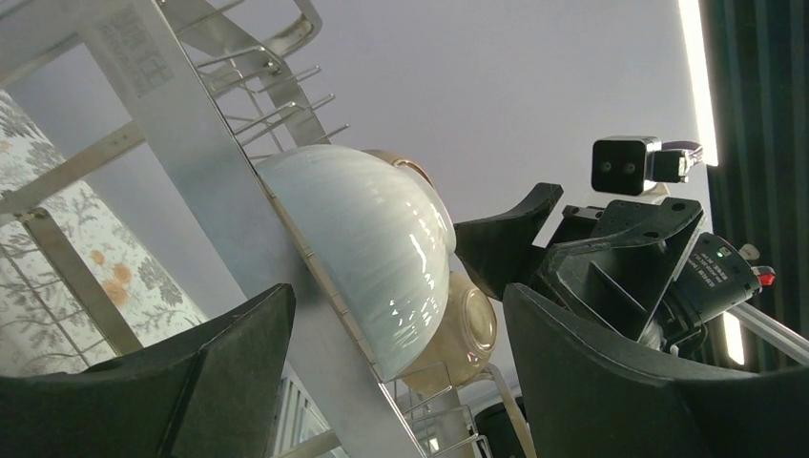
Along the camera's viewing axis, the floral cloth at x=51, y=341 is 44cm out.
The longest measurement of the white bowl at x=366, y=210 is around 10cm.
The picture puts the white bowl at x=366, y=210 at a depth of 16cm.
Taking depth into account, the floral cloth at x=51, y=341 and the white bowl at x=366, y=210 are 47cm apart.
